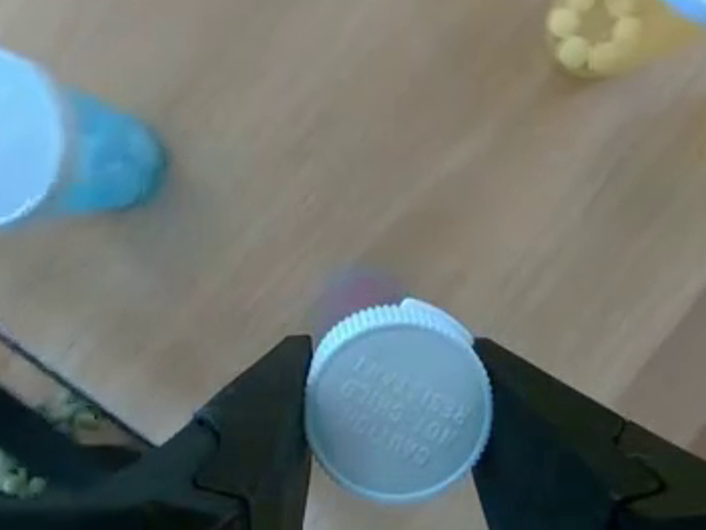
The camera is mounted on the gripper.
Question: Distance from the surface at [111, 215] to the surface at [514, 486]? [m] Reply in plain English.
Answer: The distance from the surface at [514, 486] to the surface at [111, 215] is 0.110 m.

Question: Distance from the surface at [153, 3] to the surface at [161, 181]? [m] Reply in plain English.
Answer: The distance from the surface at [161, 181] to the surface at [153, 3] is 0.040 m.

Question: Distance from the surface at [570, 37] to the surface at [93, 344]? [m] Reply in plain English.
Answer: The distance from the surface at [93, 344] to the surface at [570, 37] is 0.131 m.

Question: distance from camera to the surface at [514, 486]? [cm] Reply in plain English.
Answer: Along the camera's viewing axis, the surface at [514, 486] is 8.4 cm out.

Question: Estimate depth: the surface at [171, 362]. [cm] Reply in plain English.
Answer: The surface at [171, 362] appears at a camera distance of 15.6 cm.

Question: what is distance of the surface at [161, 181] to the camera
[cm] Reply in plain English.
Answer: The surface at [161, 181] sits 15.0 cm from the camera.

